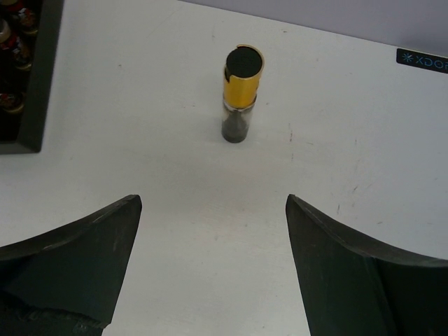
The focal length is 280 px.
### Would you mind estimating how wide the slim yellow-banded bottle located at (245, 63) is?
It's about 3.8 centimeters across.

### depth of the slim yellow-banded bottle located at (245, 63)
Around 28.1 centimeters.

